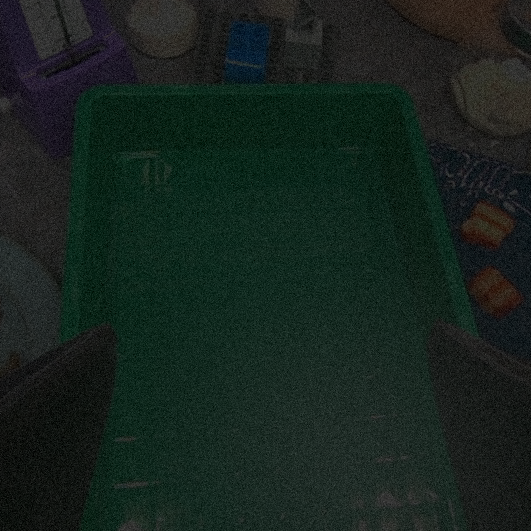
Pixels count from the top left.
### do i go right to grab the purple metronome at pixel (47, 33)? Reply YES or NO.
NO.

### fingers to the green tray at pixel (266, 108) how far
295 mm.

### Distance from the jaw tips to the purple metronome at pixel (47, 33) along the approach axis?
278 mm.

